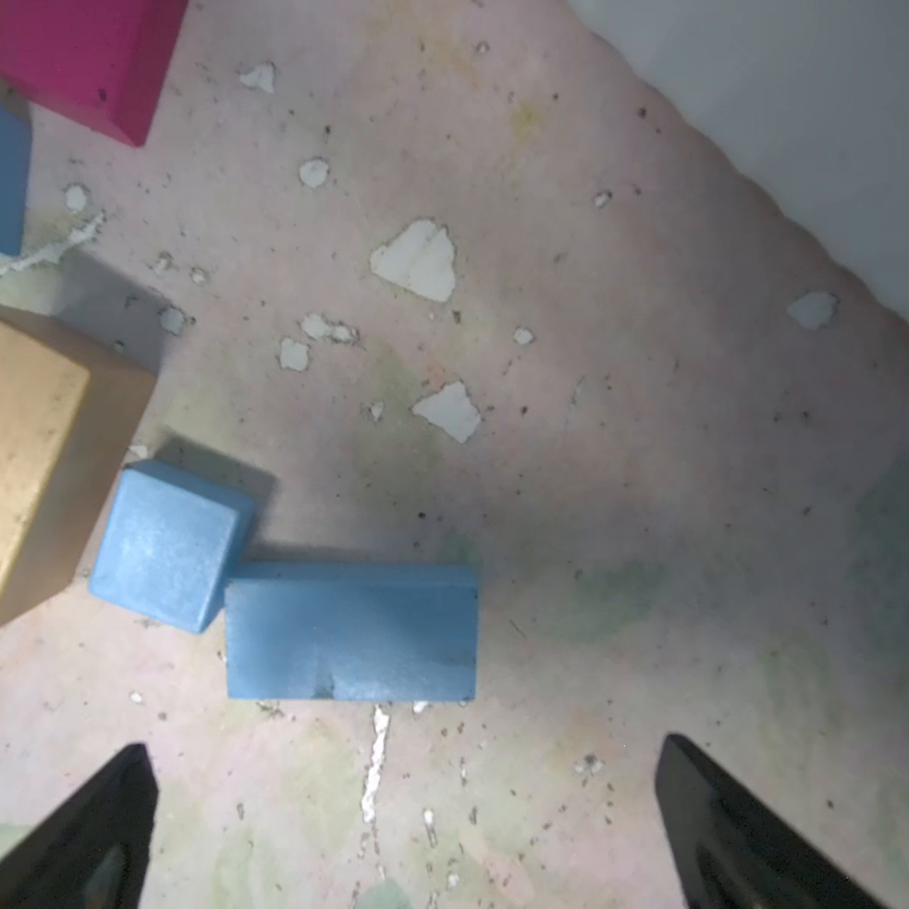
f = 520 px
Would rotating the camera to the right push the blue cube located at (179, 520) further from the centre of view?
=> Yes
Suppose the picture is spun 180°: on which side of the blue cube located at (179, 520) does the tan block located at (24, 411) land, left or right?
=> Right
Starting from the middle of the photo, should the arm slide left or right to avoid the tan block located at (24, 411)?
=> Right
